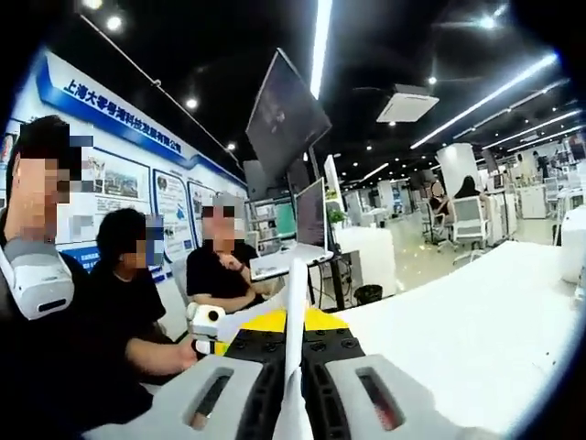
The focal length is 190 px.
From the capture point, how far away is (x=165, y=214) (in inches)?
71.50

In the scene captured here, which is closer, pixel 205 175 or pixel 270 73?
pixel 270 73

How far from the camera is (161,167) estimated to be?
1.82 meters

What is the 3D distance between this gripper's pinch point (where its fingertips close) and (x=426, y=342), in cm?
31.5

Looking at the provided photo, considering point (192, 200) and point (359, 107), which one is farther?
point (359, 107)

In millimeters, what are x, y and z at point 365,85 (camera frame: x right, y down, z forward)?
(1103, -2091, 2247)

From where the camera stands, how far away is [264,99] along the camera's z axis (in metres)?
0.68

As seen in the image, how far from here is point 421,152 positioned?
4804mm

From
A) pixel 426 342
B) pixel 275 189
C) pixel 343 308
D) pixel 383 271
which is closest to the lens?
pixel 426 342

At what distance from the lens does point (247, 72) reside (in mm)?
1823

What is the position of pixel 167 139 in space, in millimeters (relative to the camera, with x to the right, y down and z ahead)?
(-1642, -1076, 1941)

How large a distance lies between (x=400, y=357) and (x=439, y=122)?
516.9 cm

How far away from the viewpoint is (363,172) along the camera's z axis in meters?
5.08

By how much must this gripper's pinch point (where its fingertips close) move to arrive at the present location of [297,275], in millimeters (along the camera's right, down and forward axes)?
(-9, -25, -18)

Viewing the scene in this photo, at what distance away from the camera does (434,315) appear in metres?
0.31

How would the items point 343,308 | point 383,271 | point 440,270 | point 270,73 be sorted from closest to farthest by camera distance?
point 270,73 → point 343,308 → point 383,271 → point 440,270

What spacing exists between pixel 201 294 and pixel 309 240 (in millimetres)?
662

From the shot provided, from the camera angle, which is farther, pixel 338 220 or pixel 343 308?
pixel 338 220

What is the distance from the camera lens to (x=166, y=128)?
6.244ft

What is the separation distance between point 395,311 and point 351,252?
1507 millimetres

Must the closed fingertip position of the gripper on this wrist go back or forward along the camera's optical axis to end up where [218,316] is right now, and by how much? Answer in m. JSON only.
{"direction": "forward", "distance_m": 0.210}

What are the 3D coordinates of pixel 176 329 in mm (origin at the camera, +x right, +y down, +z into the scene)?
(-1230, 1121, 1517)

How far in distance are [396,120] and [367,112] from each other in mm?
561

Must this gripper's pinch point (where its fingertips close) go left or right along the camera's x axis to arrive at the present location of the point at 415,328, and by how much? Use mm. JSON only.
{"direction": "right", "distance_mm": 245}

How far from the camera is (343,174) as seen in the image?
5.12m

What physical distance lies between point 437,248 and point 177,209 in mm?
4468

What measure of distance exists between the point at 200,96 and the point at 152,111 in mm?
731
